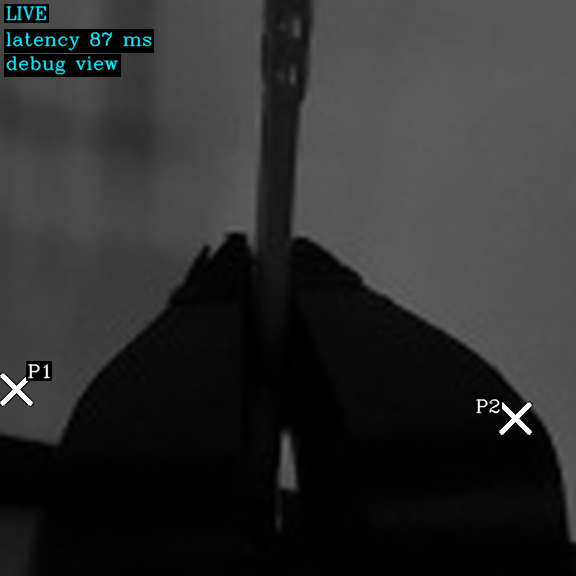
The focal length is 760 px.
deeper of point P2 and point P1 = point P1
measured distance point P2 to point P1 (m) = 0.162
